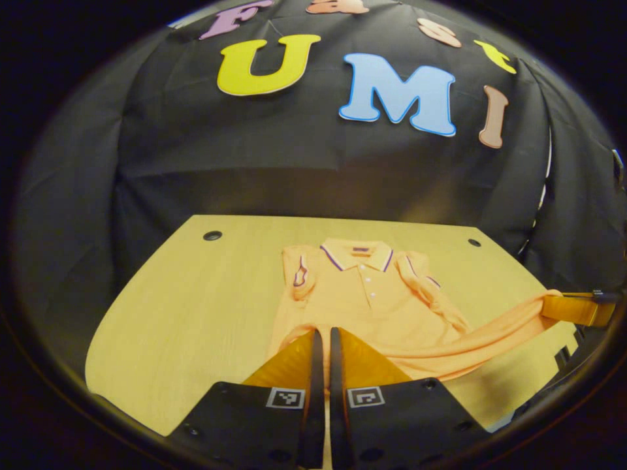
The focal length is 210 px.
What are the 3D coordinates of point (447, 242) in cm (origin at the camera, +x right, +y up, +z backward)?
(43.9, -2.6, -58.9)

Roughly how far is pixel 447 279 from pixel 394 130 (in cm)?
51.4

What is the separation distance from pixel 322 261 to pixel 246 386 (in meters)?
0.422

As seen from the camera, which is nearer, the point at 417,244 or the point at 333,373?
the point at 333,373

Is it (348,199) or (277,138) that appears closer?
(277,138)

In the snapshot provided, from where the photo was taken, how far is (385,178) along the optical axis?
62.5 cm

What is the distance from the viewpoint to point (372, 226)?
66.9cm

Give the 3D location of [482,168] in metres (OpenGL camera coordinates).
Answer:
(0.630, 0.292, -0.556)

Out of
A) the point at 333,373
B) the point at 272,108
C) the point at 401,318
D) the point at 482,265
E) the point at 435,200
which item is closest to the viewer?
the point at 333,373

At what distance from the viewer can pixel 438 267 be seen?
1.536ft

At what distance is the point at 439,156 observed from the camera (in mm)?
562

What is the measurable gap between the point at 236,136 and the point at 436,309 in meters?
0.768

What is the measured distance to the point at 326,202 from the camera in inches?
26.93

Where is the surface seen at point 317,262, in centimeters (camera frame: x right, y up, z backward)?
(0.8, -7.2, -47.2)

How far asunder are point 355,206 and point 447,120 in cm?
48.5

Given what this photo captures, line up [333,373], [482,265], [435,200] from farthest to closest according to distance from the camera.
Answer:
[435,200] > [482,265] > [333,373]

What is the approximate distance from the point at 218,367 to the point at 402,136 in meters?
0.775

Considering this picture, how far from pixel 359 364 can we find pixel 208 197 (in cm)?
76.8

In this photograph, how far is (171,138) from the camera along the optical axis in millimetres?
575

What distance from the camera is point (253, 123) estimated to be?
562 mm

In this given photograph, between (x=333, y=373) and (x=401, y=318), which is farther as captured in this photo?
(x=401, y=318)

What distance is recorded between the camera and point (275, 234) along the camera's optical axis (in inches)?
23.33

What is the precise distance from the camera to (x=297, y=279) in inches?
15.88
